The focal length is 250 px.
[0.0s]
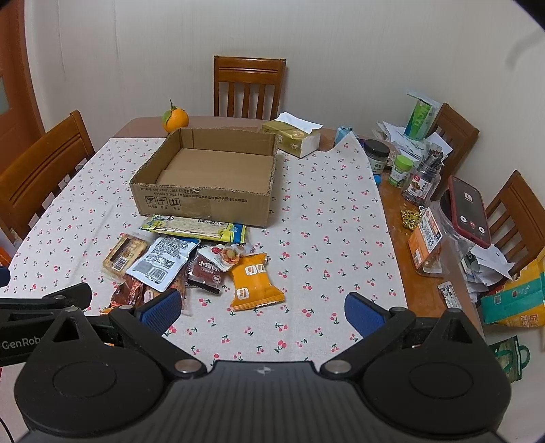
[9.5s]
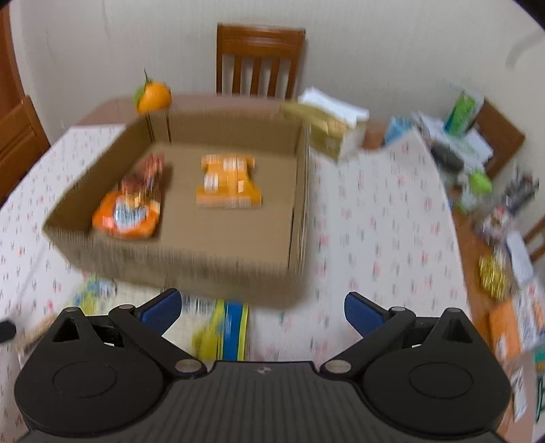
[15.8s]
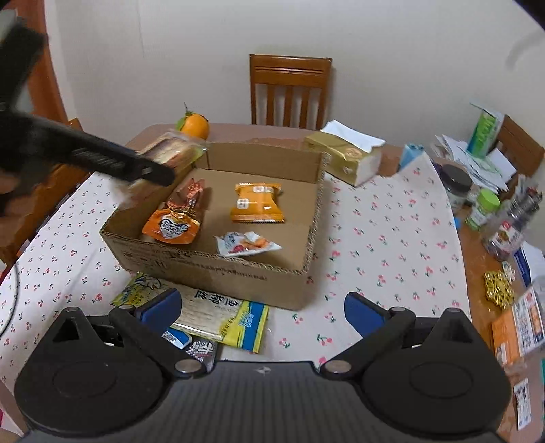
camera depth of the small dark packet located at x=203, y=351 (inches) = 9.4
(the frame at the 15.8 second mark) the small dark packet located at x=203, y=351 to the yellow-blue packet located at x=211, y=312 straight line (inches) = 1.8
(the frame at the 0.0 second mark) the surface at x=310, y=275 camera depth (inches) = 16.0
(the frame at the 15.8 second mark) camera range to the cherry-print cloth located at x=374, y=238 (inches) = 14.4
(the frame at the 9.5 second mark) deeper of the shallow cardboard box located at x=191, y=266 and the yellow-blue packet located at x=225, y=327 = yellow-blue packet
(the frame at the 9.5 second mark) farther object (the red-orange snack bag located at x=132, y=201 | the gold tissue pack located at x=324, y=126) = gold tissue pack
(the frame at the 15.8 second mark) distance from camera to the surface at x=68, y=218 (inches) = 16.2
